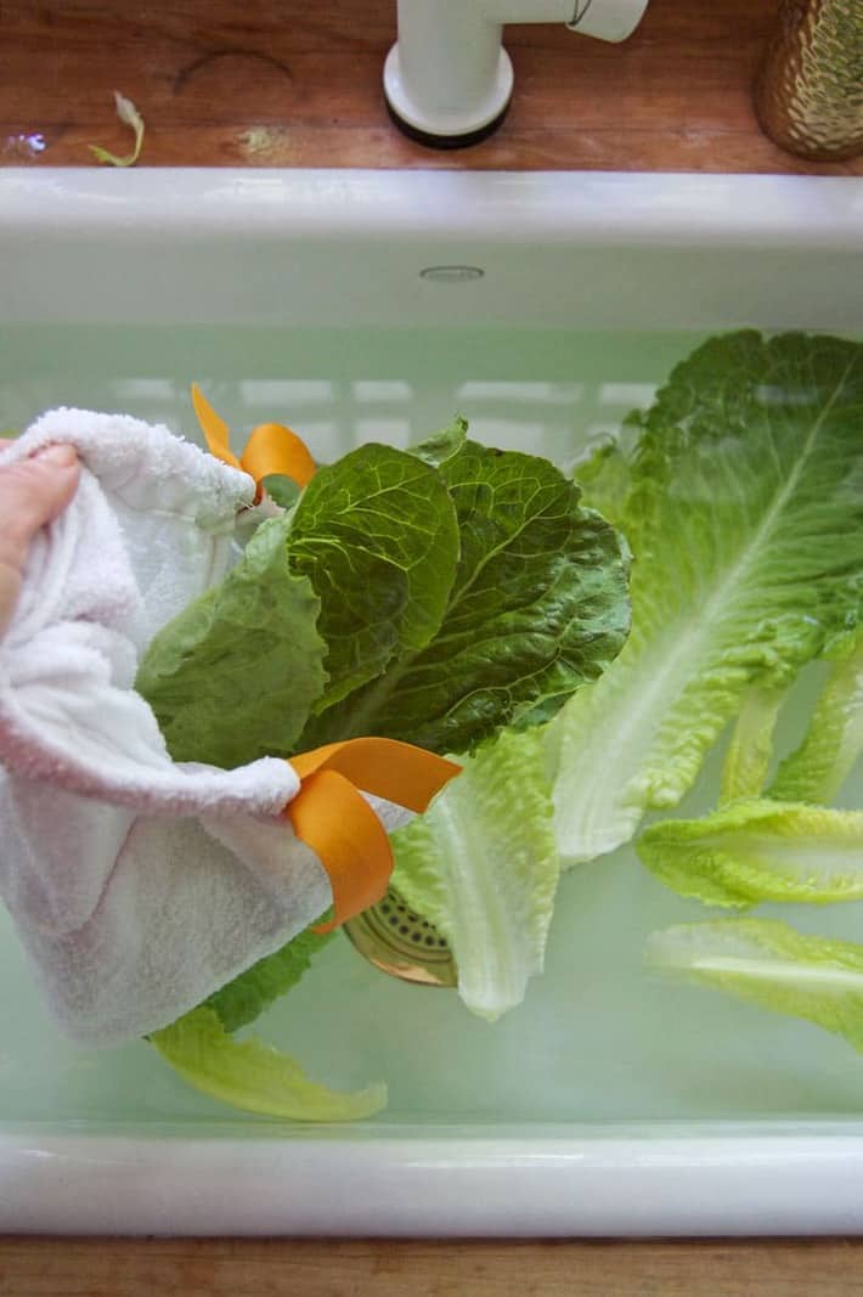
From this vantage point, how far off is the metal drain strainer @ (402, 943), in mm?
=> 799 mm
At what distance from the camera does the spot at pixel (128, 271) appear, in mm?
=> 788 mm
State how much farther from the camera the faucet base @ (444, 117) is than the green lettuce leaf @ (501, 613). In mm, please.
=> 109 mm
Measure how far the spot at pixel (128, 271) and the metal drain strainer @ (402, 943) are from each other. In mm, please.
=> 357 mm
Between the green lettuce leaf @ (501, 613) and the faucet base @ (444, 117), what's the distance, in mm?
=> 255 mm
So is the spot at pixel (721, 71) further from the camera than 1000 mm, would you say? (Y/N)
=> N
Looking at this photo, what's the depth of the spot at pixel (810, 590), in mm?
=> 775 mm
